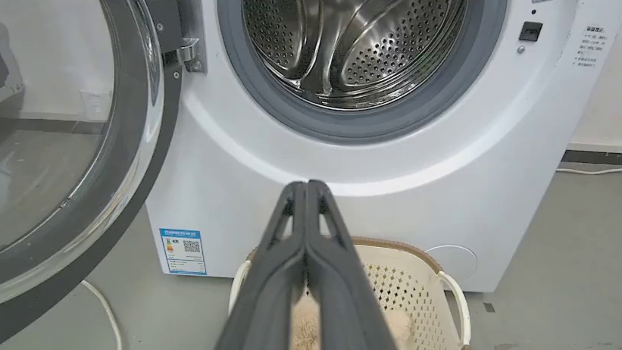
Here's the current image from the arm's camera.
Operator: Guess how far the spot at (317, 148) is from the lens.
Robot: It's 53.4 cm away.
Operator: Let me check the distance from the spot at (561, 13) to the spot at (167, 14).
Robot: Roughly 44.5 cm.
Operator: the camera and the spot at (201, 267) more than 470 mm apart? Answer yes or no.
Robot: Yes
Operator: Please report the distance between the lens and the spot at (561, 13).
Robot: It's about 41.5 cm away.
